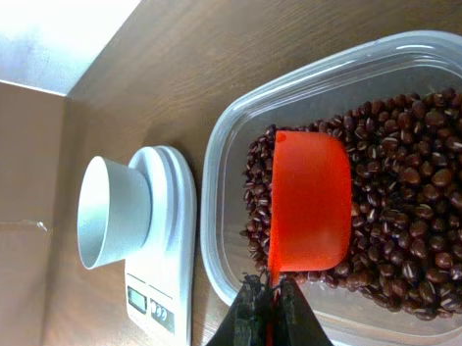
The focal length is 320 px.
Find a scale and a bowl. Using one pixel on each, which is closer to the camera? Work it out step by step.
Scale: at (159, 260), depth ≈ 33.7 cm
Bowl: at (421, 62), depth ≈ 11.1 cm
Compare the depths: 11.1 < 33.7
Closer: bowl
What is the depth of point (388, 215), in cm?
14.0
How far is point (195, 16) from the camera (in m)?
0.397
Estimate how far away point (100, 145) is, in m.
0.659
